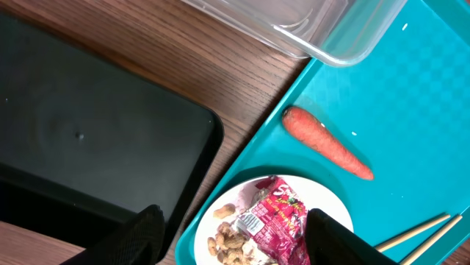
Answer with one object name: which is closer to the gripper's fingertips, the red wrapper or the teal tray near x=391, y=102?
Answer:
the red wrapper
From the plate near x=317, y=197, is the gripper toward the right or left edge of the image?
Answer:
left
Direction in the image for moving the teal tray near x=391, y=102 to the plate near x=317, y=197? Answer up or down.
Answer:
down
